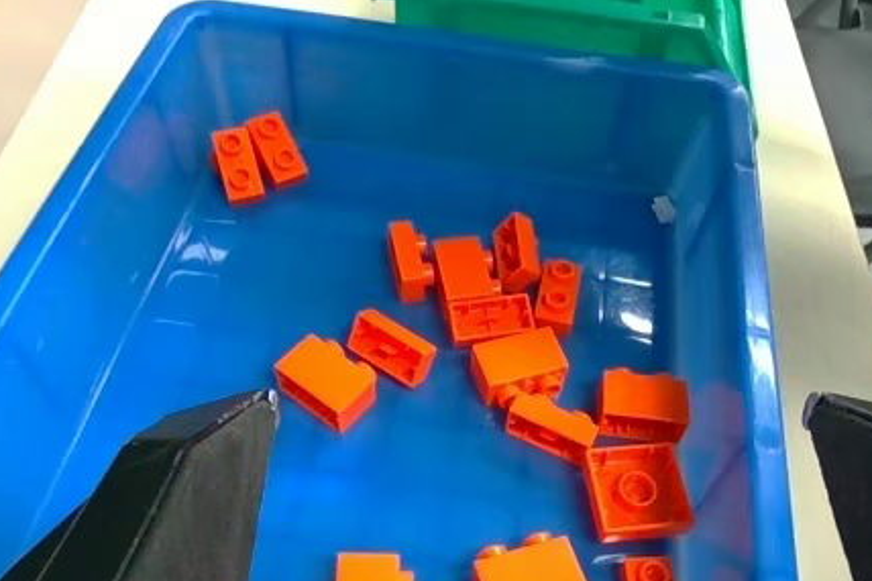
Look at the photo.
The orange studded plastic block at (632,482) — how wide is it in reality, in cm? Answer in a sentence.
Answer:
A grasp on the orange studded plastic block at (632,482) requires a jaw opening of about 3.1 cm.
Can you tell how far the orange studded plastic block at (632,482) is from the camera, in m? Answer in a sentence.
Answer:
The camera sees the orange studded plastic block at (632,482) at a depth of 0.254 m.
